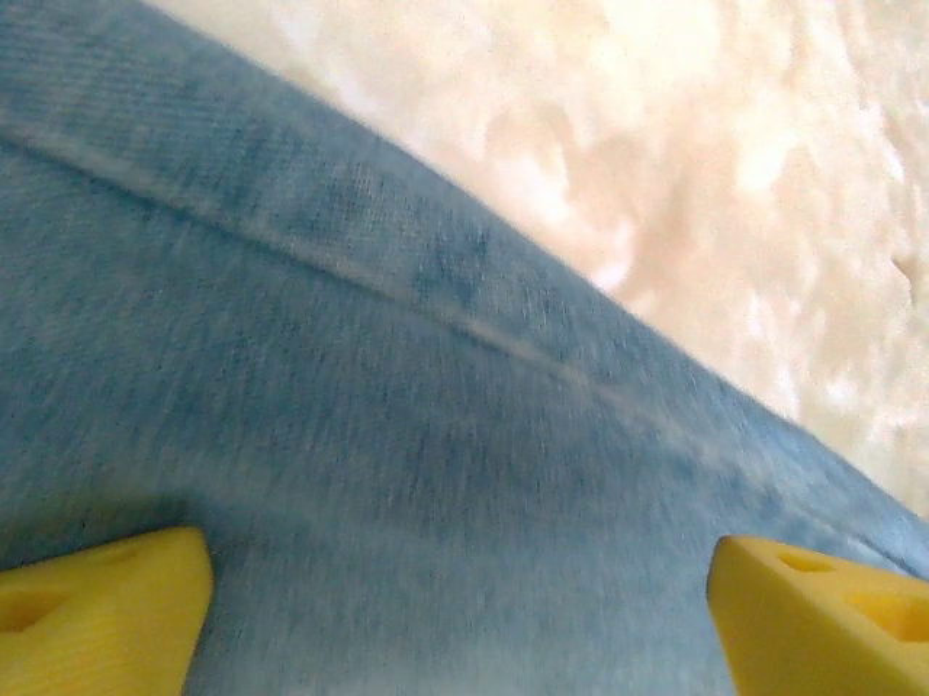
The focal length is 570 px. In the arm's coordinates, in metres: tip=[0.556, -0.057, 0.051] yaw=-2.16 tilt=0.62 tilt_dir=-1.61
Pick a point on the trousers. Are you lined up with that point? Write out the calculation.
Trousers: pixel (363, 435)
Where the gripper would land if lowered vertically: (402, 513)
Error right in the picture ≈ -0.008 m
Error up in the picture ≈ 0.017 m
Picture right, in the arm's axes = (cos(yaw), sin(yaw)) = (cos(-2.16), sin(-2.16)) = (-0.556, -0.831)
Picture up, in the arm's axes = (-sin(yaw), cos(yaw)) = (0.831, -0.556)
Move = error right * picture right + error up * picture up = -0.008 * (-0.556, -0.831) + 0.017 * (0.831, -0.556) = (0.019, -0.003) m
Target = tip + move = (0.556, -0.057) + (0.019, -0.003) = (0.575, -0.060) m
Distance to move = sqrt(0.019^2 + (-0.003)^2) = 0.019 m
Lined up (within 0.02 m)? 0.019 < 0.02, so yes
